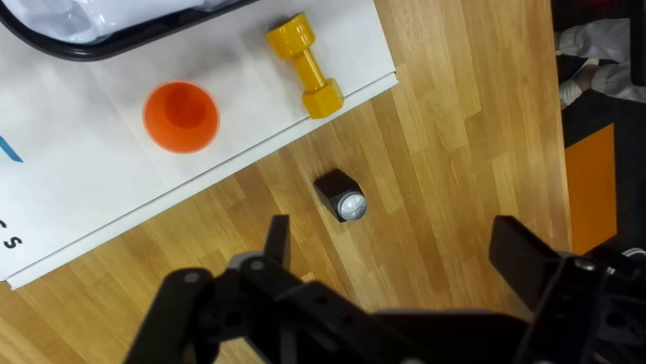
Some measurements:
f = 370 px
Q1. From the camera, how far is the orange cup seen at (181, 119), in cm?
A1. 25.6

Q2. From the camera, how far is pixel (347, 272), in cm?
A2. 49.3

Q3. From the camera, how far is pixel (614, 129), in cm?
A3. 182.1

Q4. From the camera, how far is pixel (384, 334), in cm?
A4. 7.7

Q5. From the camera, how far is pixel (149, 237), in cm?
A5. 38.9

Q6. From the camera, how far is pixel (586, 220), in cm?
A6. 199.5

